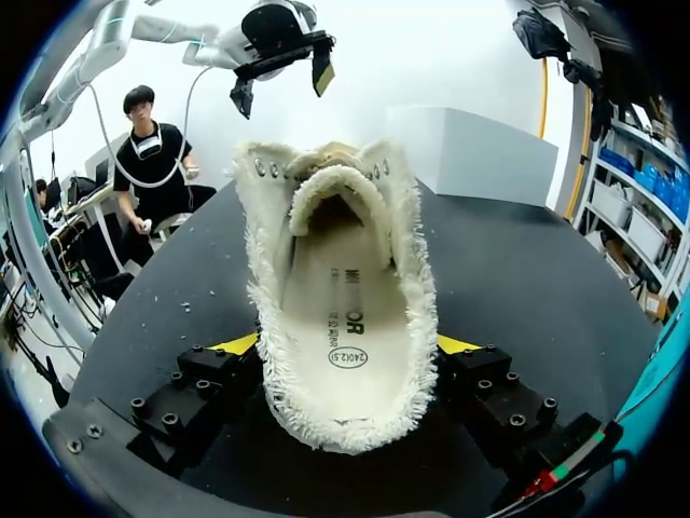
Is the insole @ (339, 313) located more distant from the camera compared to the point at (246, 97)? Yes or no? no
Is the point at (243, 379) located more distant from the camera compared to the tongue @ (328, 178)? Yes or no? no
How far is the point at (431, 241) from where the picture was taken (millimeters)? 216 millimeters
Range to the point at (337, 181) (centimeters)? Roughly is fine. 11 centimeters
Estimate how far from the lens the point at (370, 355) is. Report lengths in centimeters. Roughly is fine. 9 centimeters
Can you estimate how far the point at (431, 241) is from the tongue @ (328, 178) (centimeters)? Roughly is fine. 15 centimeters
